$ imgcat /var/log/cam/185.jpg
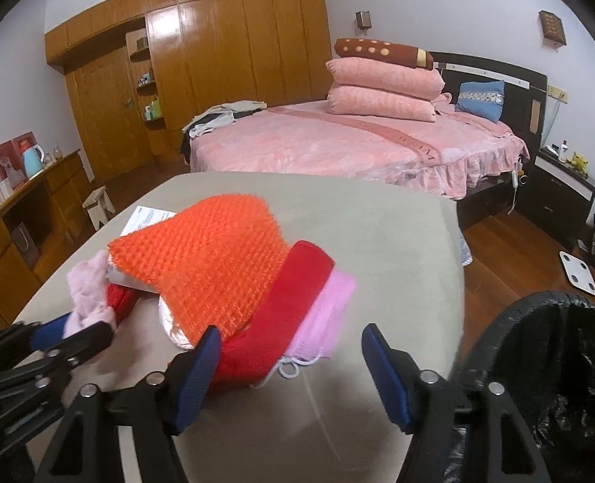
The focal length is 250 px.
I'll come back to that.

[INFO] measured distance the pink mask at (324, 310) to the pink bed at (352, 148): 66.4 cm
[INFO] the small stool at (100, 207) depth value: 152.0 cm
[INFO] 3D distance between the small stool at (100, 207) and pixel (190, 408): 213.5 cm
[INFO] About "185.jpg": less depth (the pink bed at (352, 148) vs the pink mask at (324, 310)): The pink mask
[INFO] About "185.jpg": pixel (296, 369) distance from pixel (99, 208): 211.1 cm
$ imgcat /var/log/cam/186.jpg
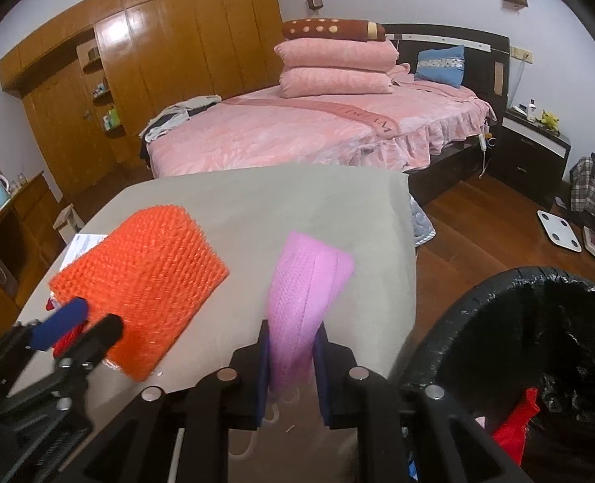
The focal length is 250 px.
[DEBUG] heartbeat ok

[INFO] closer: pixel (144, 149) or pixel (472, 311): Pixel (472, 311)
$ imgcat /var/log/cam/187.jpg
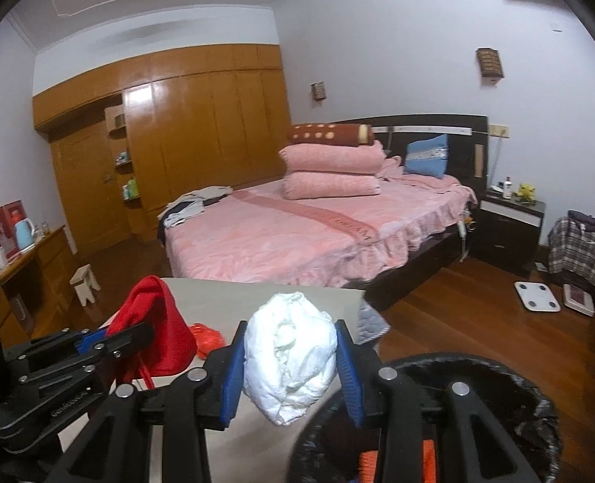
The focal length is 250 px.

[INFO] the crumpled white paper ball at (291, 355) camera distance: 9.0 cm
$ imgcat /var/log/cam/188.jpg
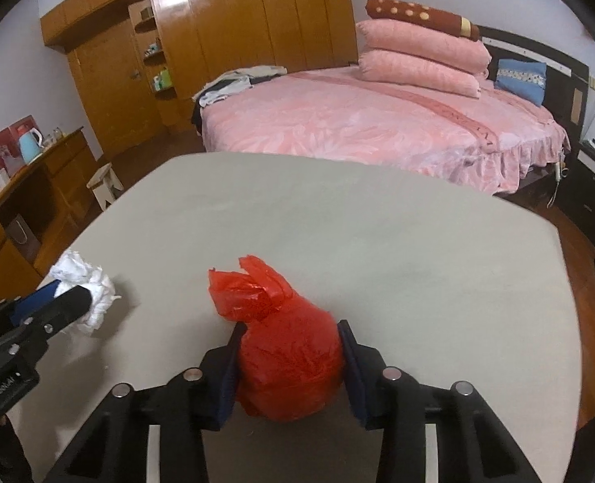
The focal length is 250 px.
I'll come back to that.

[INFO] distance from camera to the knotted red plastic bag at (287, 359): 8.4 cm
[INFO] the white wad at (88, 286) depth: 11.6 cm
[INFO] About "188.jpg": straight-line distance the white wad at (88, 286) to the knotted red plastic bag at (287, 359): 13.5 cm
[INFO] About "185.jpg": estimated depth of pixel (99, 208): 152.6 cm
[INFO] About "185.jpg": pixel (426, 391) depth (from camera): 6.1 cm
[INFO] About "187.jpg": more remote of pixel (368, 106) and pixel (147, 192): Pixel (147, 192)
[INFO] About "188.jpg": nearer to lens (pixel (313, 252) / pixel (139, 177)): Pixel (313, 252)
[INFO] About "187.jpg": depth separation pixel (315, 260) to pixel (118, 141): 163.5 cm
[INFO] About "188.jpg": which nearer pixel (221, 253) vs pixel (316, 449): Pixel (316, 449)
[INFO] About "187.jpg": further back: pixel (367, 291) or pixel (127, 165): Pixel (127, 165)
